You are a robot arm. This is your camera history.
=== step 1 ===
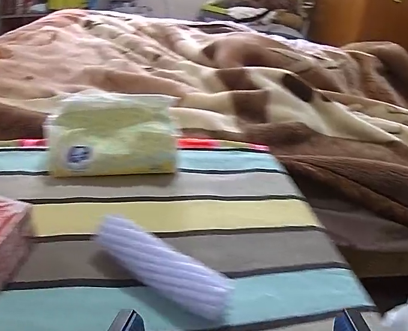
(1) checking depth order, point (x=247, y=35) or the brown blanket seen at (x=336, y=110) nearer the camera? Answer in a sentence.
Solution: Measured from the camera, the closer of point (x=247, y=35) and the brown blanket seen at (x=336, y=110) is the brown blanket seen at (x=336, y=110).
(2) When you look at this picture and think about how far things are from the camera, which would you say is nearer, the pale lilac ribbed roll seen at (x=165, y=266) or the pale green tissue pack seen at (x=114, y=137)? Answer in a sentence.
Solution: In this photo, of the pale lilac ribbed roll seen at (x=165, y=266) and the pale green tissue pack seen at (x=114, y=137), the one closer to the camera is the pale lilac ribbed roll.
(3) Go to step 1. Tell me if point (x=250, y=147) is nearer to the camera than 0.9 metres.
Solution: Yes
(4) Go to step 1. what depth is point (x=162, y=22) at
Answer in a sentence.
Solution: Judging by eye, point (x=162, y=22) is 1.351 metres from the camera.
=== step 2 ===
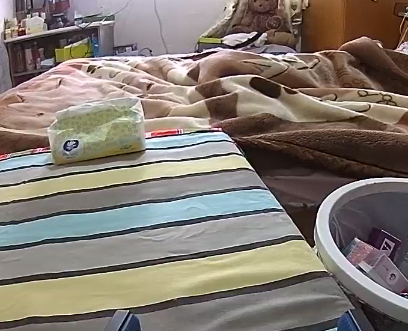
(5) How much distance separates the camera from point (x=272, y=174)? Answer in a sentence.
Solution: The camera depth at point (x=272, y=174) is 0.640 metres.
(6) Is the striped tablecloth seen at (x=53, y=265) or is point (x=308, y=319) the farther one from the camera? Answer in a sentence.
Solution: In terms of distance to the camera, between the striped tablecloth seen at (x=53, y=265) and point (x=308, y=319) the larger belongs to the striped tablecloth seen at (x=53, y=265).
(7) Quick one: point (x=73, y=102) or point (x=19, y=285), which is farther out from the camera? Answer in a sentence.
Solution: Given point (x=19, y=285) and point (x=73, y=102), the farther one from the lens is point (x=73, y=102).
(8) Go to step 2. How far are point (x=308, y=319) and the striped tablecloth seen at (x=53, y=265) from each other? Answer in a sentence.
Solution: The 3D distance between point (x=308, y=319) and the striped tablecloth seen at (x=53, y=265) comes to 0.213 metres.
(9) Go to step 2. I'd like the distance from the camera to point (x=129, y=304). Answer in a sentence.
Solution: From the lens, point (x=129, y=304) is about 0.249 metres away.
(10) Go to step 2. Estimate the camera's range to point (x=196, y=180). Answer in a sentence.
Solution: Point (x=196, y=180) sits 0.429 metres from the camera.
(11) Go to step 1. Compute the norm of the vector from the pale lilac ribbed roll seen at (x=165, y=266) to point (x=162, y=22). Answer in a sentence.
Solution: The direct distance between the pale lilac ribbed roll seen at (x=165, y=266) and point (x=162, y=22) works out to 1.281 metres.
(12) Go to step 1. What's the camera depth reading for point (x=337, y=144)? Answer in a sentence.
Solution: Point (x=337, y=144) has a depth from the camera of 0.668 metres.
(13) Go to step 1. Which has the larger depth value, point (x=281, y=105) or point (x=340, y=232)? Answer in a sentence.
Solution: Checking point (x=281, y=105) against point (x=340, y=232), the farther from the camera turns out to be point (x=281, y=105).
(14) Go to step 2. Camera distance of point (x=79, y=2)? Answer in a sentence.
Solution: The range from the camera to point (x=79, y=2) is 2.524 metres.
